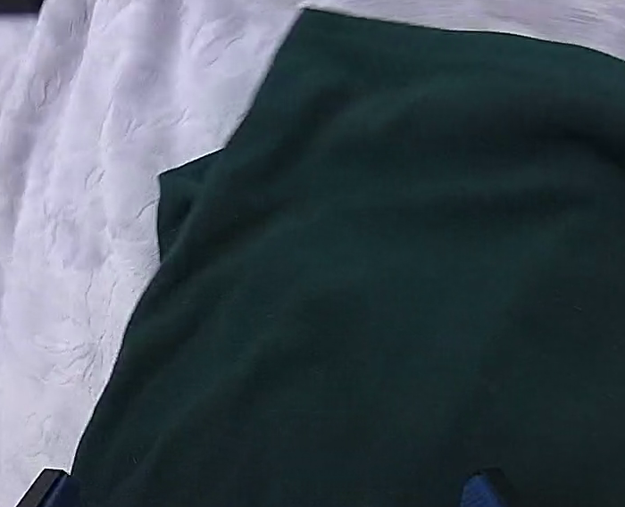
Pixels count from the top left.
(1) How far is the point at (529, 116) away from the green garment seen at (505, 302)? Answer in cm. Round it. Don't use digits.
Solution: Seven centimetres
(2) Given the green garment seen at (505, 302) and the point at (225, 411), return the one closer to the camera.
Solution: The green garment seen at (505, 302)
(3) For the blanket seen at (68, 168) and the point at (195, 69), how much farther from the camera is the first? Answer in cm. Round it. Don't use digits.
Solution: Six centimetres
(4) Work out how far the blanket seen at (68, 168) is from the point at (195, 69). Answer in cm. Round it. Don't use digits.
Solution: Fourteen centimetres
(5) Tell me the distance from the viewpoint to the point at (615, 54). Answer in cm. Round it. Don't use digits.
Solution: Twenty centimetres
